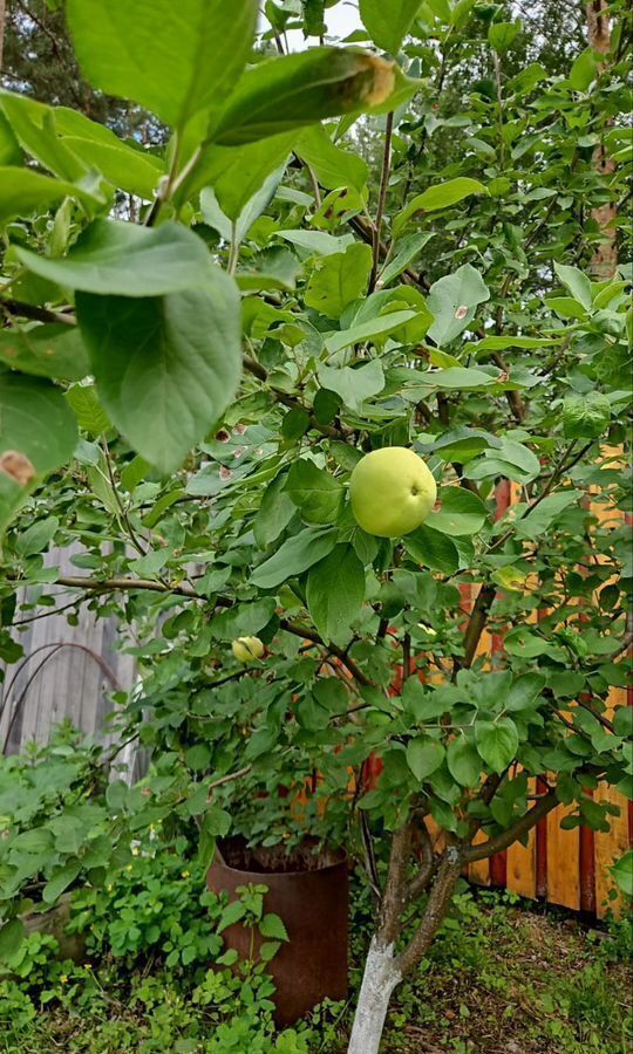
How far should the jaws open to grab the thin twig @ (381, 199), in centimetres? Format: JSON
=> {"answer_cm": 0.5}
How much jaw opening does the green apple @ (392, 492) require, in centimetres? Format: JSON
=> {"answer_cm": 6.5}
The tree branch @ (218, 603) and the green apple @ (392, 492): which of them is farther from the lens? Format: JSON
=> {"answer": "tree branch"}
